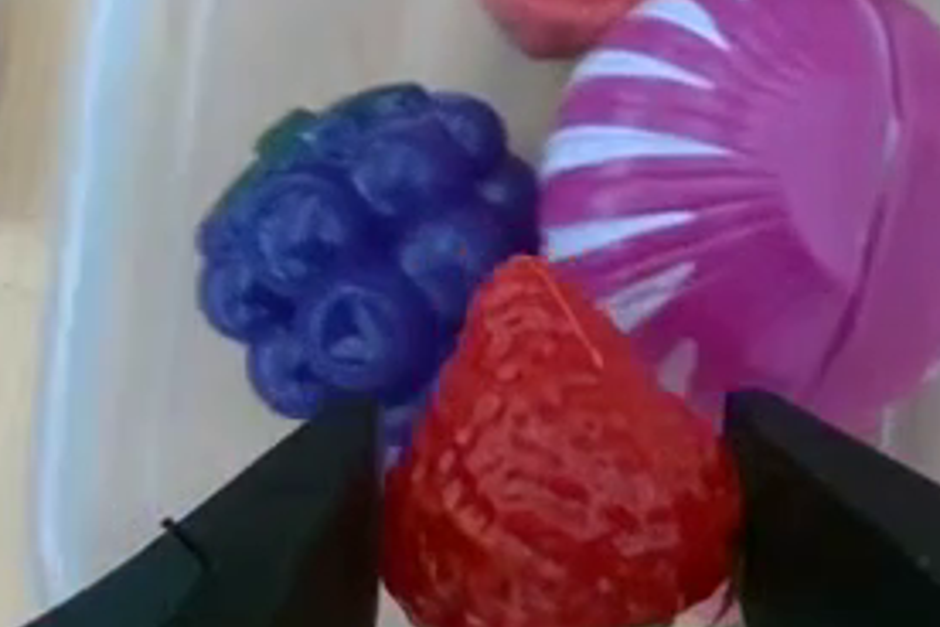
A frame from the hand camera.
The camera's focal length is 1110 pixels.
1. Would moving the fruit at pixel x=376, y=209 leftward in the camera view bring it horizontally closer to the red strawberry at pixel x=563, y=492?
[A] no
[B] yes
A
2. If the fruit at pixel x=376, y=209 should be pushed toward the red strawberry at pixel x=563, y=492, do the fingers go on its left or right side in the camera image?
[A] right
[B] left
B
